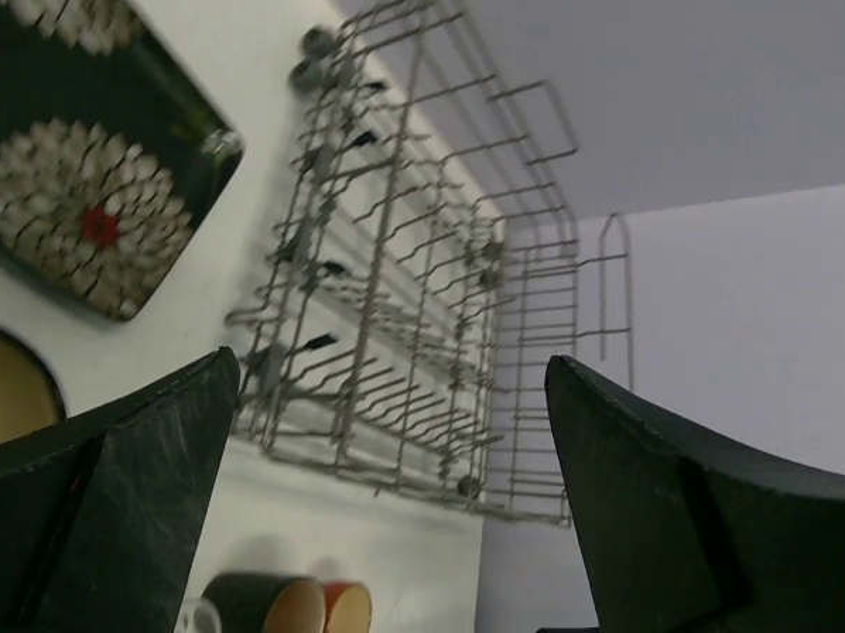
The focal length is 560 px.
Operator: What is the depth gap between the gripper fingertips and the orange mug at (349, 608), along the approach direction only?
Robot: 17 millimetres
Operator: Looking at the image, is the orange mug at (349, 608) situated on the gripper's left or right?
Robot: left
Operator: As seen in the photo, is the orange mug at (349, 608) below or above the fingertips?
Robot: below
